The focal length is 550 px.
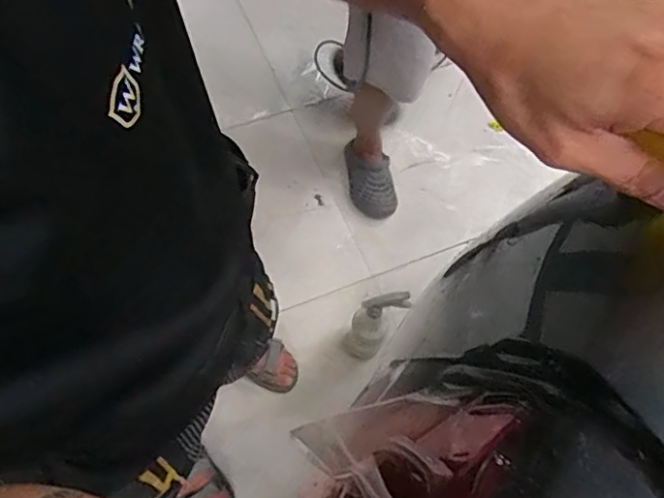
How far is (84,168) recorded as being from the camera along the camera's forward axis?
286 millimetres

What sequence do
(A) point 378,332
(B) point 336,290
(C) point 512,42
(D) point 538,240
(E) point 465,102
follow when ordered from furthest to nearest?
(E) point 465,102, (B) point 336,290, (A) point 378,332, (D) point 538,240, (C) point 512,42

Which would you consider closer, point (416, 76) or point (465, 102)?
point (416, 76)

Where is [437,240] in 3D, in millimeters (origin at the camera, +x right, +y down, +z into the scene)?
(304, -24, 1599)

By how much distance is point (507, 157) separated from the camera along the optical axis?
169.6cm

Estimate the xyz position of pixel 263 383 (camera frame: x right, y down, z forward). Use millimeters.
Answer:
(-170, 331, 1368)

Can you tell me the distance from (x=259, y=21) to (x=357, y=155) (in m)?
0.608

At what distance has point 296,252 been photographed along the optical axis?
1581 mm

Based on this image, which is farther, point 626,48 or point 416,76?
point 416,76

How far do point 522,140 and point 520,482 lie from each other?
145 mm

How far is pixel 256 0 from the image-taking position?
72.88 inches

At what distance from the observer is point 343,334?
142.4cm

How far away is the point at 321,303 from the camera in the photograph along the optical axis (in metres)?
1.496

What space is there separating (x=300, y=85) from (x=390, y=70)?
2.448ft

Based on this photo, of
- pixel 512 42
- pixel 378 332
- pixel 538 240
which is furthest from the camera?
pixel 378 332

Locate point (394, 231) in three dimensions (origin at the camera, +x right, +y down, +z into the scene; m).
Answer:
(0.182, -0.052, 1.626)

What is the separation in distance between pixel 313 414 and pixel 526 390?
1112 mm

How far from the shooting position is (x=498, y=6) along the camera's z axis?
0.224 m

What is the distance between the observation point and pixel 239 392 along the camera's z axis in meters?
1.354

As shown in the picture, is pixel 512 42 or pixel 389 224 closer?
pixel 512 42

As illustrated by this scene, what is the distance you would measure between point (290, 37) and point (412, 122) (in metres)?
0.505

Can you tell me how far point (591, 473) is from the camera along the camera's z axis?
22.3 centimetres

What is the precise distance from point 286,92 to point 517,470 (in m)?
1.737
